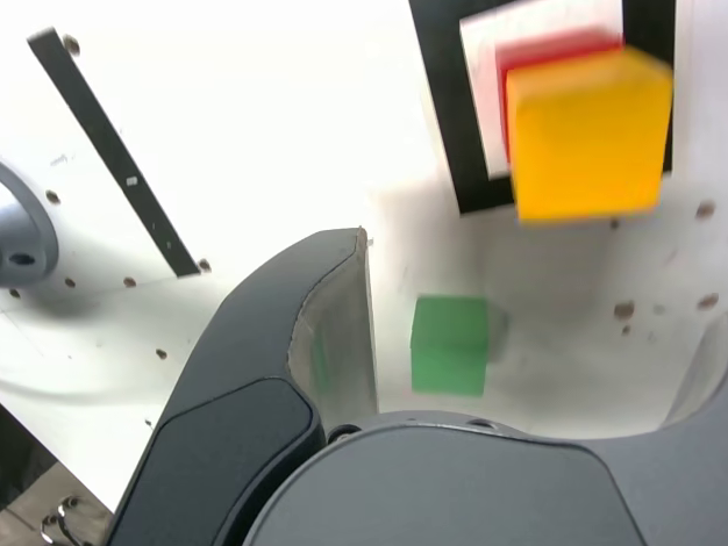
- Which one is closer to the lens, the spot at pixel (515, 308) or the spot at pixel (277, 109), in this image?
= spot at pixel (277, 109)
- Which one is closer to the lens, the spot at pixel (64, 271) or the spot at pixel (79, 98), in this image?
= spot at pixel (79, 98)
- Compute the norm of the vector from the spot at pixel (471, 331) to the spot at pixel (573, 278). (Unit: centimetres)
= 6.3
